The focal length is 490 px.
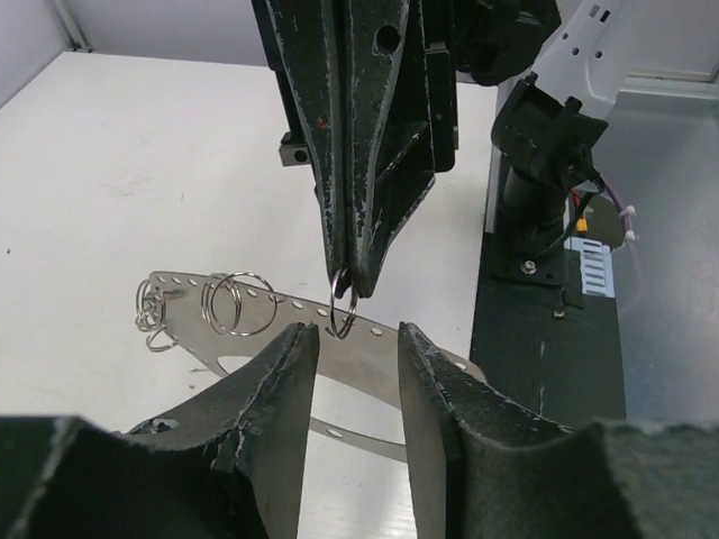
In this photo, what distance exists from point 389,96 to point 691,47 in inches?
27.28

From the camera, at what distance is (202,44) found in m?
0.79

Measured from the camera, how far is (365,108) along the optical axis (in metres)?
0.16

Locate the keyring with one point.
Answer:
(211, 304)

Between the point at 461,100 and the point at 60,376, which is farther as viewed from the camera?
the point at 461,100

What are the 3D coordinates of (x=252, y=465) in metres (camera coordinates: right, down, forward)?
(-0.014, 0.026, 0.064)

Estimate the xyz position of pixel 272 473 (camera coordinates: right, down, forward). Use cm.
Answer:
(-1.4, 3.2, 7.7)

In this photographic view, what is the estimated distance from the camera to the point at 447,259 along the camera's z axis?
497 mm

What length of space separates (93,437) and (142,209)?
22.91 inches

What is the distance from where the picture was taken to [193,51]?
31.47 inches

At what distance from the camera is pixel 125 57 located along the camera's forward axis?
0.76m

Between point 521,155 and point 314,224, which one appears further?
point 314,224

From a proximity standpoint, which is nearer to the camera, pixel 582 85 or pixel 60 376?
pixel 582 85

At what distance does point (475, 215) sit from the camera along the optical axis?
1.749 ft

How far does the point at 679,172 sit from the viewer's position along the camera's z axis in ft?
1.86

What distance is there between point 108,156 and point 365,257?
1.921 feet

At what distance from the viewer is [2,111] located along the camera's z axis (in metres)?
0.69

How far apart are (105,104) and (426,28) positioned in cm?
64.9
